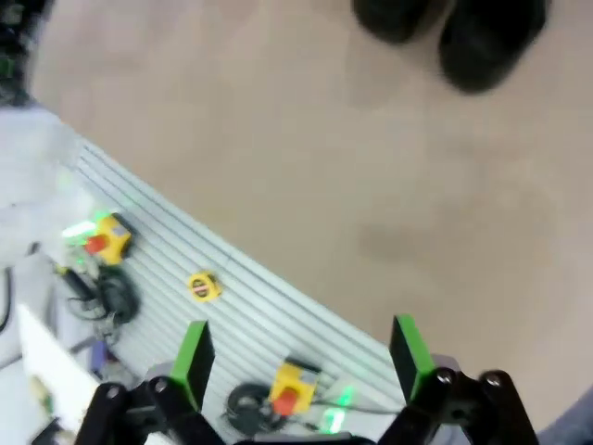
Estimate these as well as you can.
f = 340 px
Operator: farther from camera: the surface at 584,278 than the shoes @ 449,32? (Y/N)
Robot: Y
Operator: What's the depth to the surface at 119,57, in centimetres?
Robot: 42.7
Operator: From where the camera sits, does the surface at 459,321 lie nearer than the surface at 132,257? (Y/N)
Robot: Y
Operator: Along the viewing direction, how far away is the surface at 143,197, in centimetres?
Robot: 64.5
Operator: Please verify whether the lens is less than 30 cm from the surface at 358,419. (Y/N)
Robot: N
